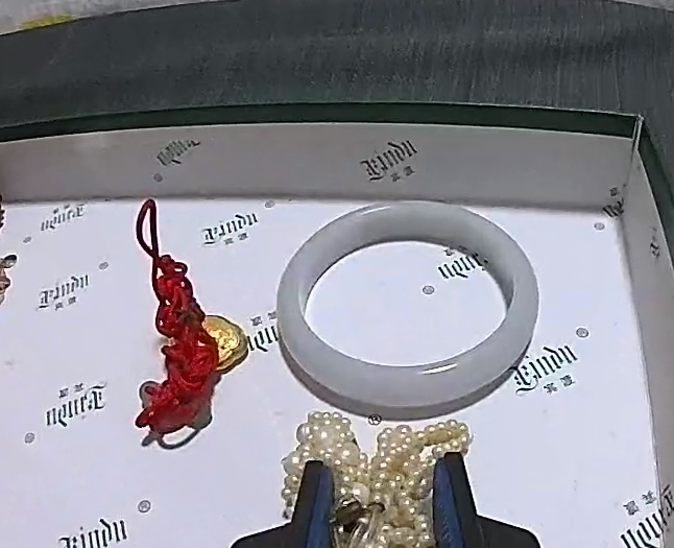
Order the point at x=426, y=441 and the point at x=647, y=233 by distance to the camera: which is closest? point at x=426, y=441
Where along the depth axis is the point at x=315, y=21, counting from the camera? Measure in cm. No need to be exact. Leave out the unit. 36
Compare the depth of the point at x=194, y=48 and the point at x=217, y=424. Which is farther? point at x=194, y=48
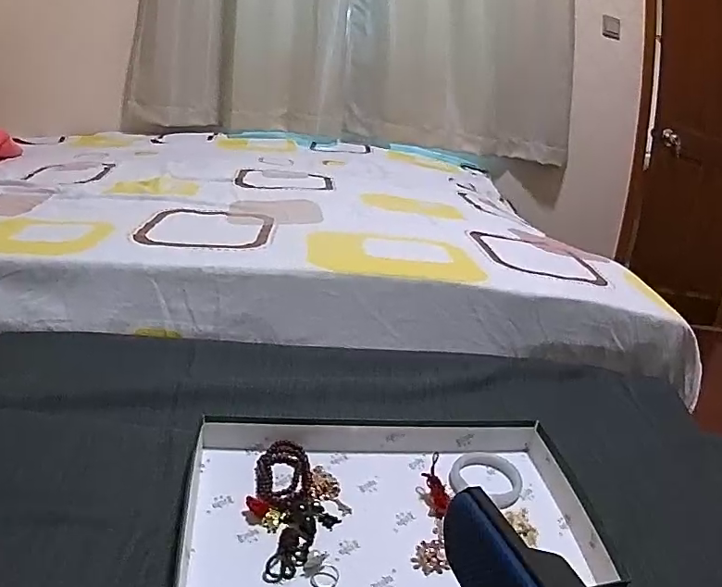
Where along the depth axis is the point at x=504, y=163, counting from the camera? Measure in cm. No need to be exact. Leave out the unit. 218
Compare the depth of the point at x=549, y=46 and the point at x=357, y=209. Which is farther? point at x=549, y=46
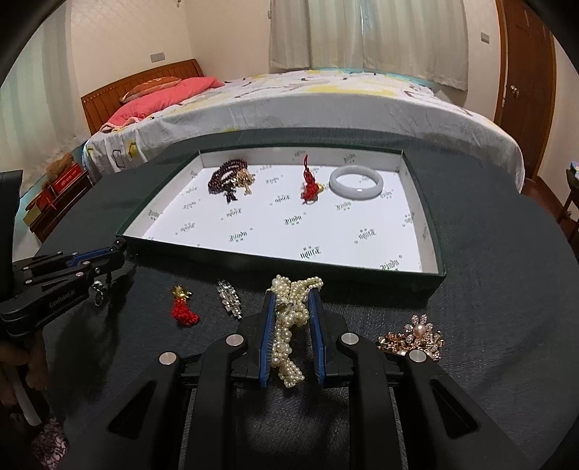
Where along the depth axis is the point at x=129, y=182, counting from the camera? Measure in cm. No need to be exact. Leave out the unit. 39
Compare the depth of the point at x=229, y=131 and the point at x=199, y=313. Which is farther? point at x=229, y=131
